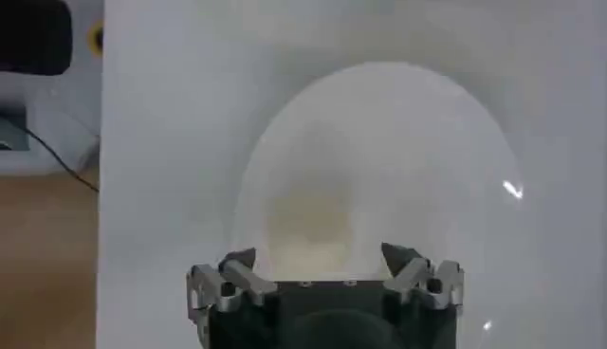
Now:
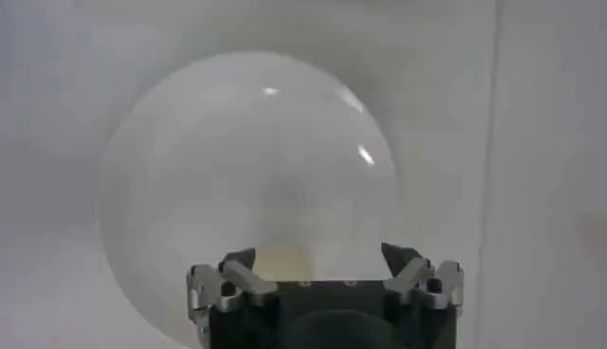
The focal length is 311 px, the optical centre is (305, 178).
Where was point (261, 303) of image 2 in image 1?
on the gripper
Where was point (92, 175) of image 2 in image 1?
[220, 208]
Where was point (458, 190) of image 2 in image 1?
[580, 192]
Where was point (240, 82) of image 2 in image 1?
[360, 96]
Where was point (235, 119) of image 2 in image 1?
[355, 136]
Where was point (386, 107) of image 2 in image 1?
[500, 109]
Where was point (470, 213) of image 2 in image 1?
[595, 217]
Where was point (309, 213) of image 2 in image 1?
[432, 230]
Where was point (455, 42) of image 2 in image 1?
[568, 28]
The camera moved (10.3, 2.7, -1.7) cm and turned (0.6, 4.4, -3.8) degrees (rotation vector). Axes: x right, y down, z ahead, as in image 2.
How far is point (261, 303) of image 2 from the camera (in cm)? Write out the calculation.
Match in image 1: it moves with the camera, so can't triangulate
Depth by eye ≈ 12.4 cm
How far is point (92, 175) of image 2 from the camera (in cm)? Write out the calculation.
Match in image 1: (220, 208)
Lens distortion: small
Without the rotation = (220, 208) rotated by (-0.6, -4.4, 3.8) degrees = (192, 205)
Parallax in x = 192 − 92 = 100 px
Pixels from centre = 192 − 305 = -113 px
Depth = (focal length × move right − pixels from centre × move ahead) ÷ parallax = (311 × 10.3 − (-113) × (-1.7)) ÷ 100 = (3203.3 − 192.1) ÷ 100 = 3011.2 ÷ 100 = 30.1 cm
